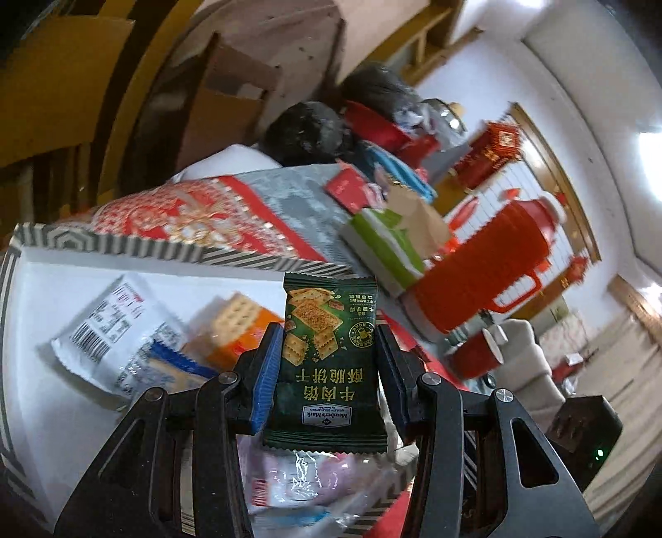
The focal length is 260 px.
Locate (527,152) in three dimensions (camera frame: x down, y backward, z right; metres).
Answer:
(-1.408, -2.107, 2.383)

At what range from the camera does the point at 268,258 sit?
21.6cm

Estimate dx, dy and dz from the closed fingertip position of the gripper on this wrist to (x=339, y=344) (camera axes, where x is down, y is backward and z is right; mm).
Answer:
(0, 13, 6)

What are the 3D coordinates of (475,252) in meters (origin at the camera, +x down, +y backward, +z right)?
(-0.030, -0.376, 0.247)

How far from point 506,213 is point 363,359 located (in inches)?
15.22

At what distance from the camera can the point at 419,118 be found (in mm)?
1150

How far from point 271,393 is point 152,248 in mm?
123

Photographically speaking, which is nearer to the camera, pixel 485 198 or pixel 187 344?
pixel 187 344

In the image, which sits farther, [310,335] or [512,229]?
[512,229]

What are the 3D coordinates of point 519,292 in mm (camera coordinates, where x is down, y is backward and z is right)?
(307, -2818, 2660)

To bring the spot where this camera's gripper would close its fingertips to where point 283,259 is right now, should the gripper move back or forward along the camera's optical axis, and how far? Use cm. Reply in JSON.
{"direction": "forward", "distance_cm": 9.7}

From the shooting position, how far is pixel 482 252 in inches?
14.48

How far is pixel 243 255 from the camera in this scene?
19.6 cm

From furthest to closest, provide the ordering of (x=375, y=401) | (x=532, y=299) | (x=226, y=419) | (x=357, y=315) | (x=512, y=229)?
(x=532, y=299) > (x=512, y=229) > (x=357, y=315) > (x=375, y=401) > (x=226, y=419)

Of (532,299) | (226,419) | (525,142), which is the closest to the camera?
(226,419)

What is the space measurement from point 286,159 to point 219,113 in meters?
0.307

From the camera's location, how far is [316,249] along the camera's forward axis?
0.371 meters

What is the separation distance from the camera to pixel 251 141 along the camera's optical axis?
852 mm

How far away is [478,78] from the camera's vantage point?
6.329ft

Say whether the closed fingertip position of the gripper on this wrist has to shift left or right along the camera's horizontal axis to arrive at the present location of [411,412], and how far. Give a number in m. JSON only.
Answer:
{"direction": "right", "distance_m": 0.027}

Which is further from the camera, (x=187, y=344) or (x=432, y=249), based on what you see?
(x=432, y=249)

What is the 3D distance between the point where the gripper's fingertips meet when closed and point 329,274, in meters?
0.159

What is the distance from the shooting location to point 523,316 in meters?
2.926

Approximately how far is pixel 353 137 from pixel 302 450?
140.0 cm

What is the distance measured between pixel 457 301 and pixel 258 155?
28.65 inches

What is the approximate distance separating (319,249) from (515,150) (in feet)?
10.055

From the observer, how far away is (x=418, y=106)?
1.144 metres
